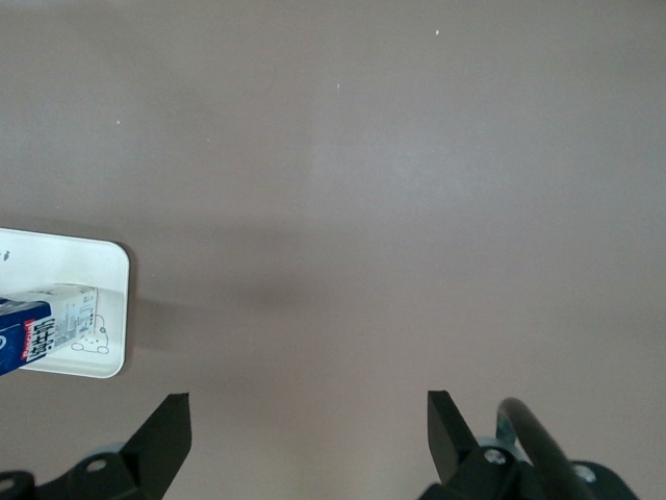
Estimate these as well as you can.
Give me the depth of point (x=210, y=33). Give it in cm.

Close to 57.0 cm.

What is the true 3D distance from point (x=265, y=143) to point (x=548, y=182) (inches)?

It's about 16.6 in.

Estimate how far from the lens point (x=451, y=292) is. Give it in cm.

Close to 61.7 cm.

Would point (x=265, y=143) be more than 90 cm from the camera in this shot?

No.

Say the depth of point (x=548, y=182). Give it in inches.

23.3 in.

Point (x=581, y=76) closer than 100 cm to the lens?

Yes.

